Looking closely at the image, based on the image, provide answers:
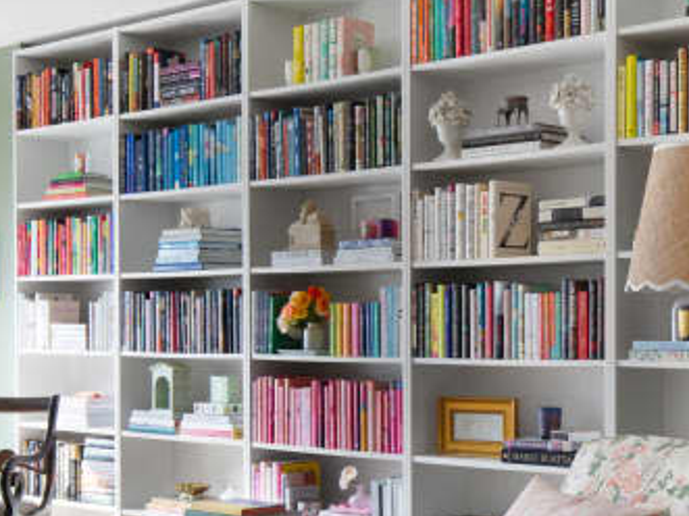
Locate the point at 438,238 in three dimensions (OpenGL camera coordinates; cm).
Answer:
(32, 7, -439)

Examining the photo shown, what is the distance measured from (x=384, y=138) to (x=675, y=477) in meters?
1.97

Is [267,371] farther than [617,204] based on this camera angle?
Yes

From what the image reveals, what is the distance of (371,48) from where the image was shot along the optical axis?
15.8 feet

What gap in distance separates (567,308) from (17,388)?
315 cm

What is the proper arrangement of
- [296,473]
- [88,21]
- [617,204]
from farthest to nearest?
[88,21] → [296,473] → [617,204]

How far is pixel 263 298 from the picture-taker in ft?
16.5

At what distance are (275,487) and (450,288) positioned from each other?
1114mm

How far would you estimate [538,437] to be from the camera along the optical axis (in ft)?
14.0

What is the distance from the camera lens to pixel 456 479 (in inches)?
177

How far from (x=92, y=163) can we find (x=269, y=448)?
192cm

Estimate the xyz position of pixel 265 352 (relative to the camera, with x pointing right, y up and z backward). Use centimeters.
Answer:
(-30, -37, -496)

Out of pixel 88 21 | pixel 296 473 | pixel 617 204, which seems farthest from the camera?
pixel 88 21

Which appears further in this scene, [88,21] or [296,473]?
[88,21]

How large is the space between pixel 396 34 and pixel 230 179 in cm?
88

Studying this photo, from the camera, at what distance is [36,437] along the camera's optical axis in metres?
6.04

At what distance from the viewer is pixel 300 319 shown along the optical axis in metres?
4.70

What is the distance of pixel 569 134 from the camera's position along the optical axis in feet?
13.5

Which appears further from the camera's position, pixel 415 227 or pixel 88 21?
pixel 88 21

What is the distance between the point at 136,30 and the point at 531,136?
7.09ft

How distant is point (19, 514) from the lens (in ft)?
16.8

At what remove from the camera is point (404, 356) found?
4435mm

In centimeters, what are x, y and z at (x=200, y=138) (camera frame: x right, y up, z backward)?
(-58, 48, -530)
